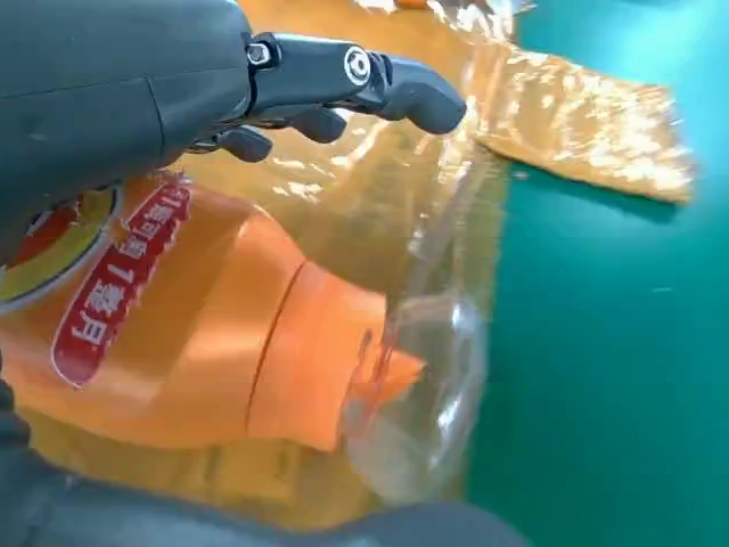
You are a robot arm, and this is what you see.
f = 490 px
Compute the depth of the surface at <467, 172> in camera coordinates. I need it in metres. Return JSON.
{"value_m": 0.182}
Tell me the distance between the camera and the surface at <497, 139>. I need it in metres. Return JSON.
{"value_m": 0.193}
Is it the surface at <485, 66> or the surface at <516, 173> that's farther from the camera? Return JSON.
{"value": "surface at <485, 66>"}
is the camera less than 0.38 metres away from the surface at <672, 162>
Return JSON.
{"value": true}
